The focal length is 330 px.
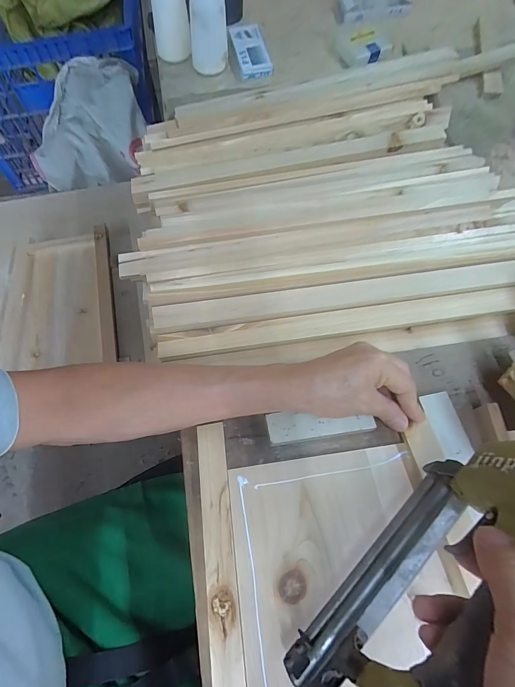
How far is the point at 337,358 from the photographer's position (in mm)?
310

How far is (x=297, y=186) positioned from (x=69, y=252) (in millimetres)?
560

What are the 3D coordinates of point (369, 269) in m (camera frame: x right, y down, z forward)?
(0.121, -0.076, 0.393)

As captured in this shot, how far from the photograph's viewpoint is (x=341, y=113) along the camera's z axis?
558mm

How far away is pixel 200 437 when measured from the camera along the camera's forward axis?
32.3 cm

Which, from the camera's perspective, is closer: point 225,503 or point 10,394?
point 10,394

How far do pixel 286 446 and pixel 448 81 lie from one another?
2.057 ft

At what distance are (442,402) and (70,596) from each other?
435mm

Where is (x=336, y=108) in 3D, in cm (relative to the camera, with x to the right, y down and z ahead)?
(11.4, -34.6, 55.8)

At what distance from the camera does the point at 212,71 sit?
63.4 cm

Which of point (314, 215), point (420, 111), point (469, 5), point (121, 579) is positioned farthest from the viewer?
point (469, 5)

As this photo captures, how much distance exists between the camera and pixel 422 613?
0.590 feet

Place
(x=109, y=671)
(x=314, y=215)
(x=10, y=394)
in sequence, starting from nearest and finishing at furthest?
(x=10, y=394) → (x=109, y=671) → (x=314, y=215)

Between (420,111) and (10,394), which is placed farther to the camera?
(420,111)

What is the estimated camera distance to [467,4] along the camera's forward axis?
71.5 cm

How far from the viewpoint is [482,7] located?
704mm

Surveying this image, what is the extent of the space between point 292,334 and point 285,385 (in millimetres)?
86

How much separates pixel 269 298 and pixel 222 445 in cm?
16.9

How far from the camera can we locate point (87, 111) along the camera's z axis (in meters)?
0.937

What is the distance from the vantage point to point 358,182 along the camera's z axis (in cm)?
48.8

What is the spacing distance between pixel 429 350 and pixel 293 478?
212 millimetres

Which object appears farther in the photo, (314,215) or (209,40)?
(209,40)

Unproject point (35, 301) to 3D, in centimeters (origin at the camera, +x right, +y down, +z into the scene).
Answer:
(-49.3, -8.5, 69.2)
